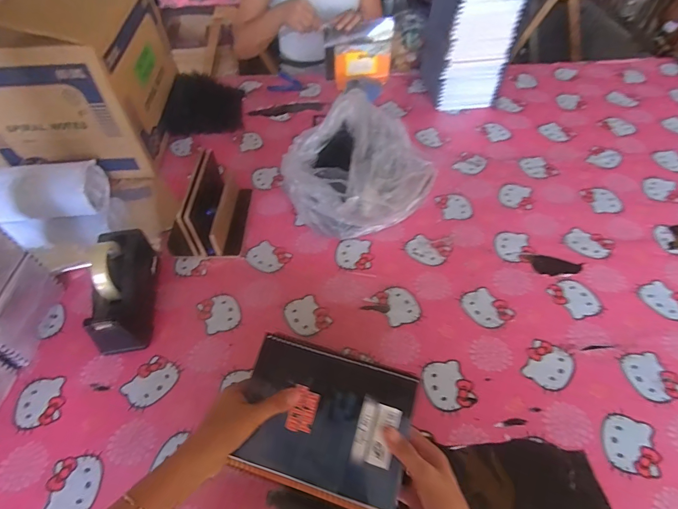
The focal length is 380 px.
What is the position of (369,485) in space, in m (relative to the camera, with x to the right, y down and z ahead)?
(0.033, 0.254, 0.404)

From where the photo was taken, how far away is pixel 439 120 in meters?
1.083

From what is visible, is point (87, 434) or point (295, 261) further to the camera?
point (295, 261)

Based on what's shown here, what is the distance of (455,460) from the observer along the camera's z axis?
0.524 metres

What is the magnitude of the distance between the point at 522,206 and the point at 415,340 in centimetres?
43.0

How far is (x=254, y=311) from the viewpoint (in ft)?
2.228

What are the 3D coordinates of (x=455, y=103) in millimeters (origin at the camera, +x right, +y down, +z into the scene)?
(321, -413, 1086)

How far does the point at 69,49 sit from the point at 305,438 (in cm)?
79.6

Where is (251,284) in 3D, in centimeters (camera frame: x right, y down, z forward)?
(-16.9, 5.9, 72.1)

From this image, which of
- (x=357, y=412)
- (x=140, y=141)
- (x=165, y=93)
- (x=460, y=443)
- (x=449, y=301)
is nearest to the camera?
(x=357, y=412)

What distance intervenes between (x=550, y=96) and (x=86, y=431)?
1377 millimetres

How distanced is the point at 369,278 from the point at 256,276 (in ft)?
0.719

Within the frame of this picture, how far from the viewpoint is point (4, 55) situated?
0.716 meters

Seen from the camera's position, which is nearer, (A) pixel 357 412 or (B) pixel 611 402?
(A) pixel 357 412

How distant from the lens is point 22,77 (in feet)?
2.412

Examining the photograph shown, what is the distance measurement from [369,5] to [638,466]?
4.707ft

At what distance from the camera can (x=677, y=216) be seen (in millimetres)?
836

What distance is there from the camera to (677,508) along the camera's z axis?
1.613 feet

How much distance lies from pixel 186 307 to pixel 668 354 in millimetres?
824

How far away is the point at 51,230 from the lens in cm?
85.0

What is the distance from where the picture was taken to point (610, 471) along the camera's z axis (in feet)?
1.698

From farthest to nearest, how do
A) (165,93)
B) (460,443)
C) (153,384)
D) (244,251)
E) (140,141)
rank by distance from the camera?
(165,93) → (140,141) → (244,251) → (153,384) → (460,443)

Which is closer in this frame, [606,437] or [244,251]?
[606,437]
